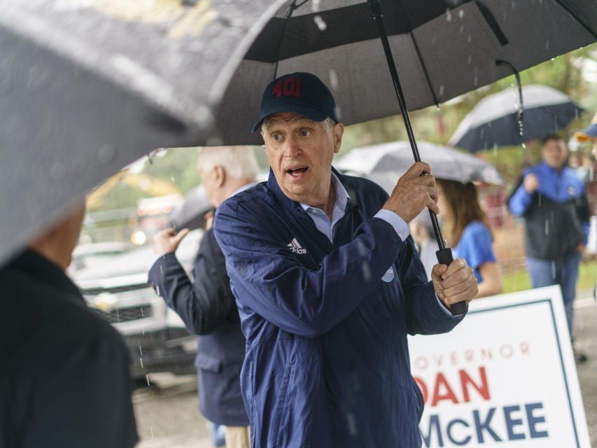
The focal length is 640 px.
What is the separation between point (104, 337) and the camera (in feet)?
4.10

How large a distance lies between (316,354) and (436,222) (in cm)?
83

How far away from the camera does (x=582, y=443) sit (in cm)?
419

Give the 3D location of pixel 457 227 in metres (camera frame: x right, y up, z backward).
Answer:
(1.29, -0.03, -5.20)

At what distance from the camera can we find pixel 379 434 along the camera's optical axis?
2348 mm

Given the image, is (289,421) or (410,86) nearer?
(289,421)

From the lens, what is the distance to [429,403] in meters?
4.62

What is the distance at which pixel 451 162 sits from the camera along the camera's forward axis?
17.6 ft

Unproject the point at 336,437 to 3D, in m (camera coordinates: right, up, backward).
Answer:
(0.14, -0.77, -2.32)

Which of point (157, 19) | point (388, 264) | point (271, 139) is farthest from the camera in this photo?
point (271, 139)

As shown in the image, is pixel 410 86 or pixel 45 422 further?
pixel 410 86

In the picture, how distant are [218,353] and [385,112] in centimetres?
174

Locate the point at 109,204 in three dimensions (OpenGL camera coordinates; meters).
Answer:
(-11.16, 1.18, -37.94)

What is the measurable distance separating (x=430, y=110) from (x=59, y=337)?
1776 centimetres

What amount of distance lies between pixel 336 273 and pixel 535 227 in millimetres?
6177

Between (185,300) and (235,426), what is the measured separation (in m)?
0.83

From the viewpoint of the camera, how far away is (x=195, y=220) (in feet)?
15.9

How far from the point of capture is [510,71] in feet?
10.1

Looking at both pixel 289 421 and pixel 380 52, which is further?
pixel 380 52

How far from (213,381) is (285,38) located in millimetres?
2080

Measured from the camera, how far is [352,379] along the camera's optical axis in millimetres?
2352

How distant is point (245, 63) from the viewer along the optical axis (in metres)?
3.07

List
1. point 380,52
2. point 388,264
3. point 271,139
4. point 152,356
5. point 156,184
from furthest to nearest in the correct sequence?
point 156,184, point 152,356, point 380,52, point 271,139, point 388,264
